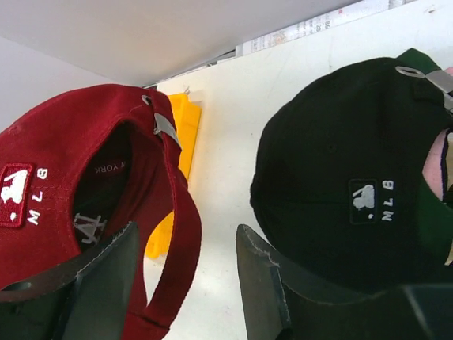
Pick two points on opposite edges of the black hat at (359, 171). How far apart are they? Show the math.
Physical span ≈ 11.4 cm
Opposite edges: (255, 171), (422, 171)
Span in the image = 422 - 255 = 167 px
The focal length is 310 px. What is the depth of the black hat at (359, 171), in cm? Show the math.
Depth = focal length × physical span / span in the image = 310 × 11.4 / 167 = 21.2 cm
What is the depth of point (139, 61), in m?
0.818
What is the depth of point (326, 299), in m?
0.061
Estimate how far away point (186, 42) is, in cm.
69.1
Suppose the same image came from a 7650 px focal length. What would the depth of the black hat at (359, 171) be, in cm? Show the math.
Depth = focal length × physical span / span in the image = 7650 × 11.4 / 167 = 522.2 cm
